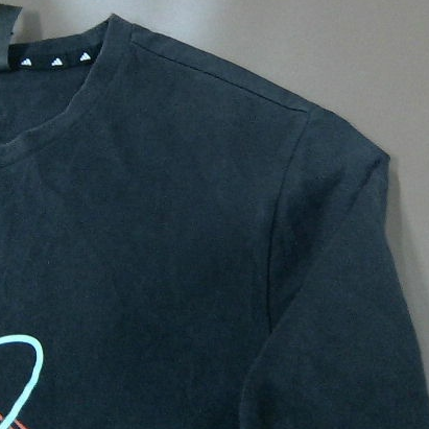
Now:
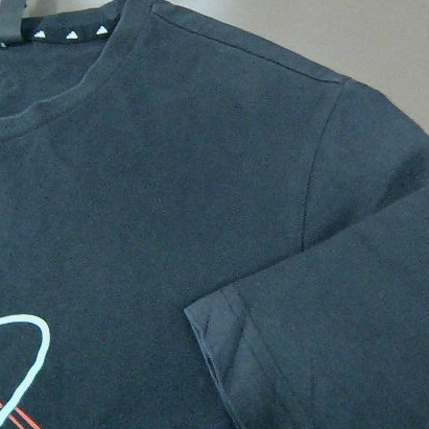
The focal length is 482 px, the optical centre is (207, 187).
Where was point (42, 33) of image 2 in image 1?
[28, 61]
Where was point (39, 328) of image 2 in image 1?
[33, 347]
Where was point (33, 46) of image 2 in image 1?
[21, 73]
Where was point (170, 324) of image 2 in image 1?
[150, 342]
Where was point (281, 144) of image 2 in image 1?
[252, 171]
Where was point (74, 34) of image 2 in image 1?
[59, 61]
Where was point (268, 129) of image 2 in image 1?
[241, 157]
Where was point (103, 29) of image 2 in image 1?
[87, 56]
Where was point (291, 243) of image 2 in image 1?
[259, 267]
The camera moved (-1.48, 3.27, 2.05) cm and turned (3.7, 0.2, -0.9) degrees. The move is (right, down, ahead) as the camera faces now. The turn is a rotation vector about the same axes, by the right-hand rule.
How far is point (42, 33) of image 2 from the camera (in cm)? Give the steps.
In image 1: (28, 61)
Lens distortion: small
Corrected for the turn = (28, 61) rotated by (-3.7, -0.2, 0.9) degrees = (30, 91)
Disparity in y = 91 - 33 = 58 px
Pixels from centre = 91 - 187 = -96 px
Depth = (focal length * move down - pixels from centre * move ahead) / disparity = (482 * 3.27 - (-96) * 2.05) / 58 = (1576.14 - (-196.8)) / 58 = 1772.94 / 58 = 30.6 cm
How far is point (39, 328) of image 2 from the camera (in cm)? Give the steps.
In image 1: (33, 347)
Lens distortion: small
Corrected for the turn = (33, 347) rotated by (-3.7, -0.2, 0.9) degrees = (24, 380)
Disparity in y = 380 - 328 = 52 px
Pixels from centre = 380 - 187 = 193 px
Depth = (focal length * move down - pixels from centre * move ahead) / disparity = (482 * 3.27 - 193 * 2.05) / 52 = (1576.14 - 395.65) / 52 = 1180.49 / 52 = 22.7 cm
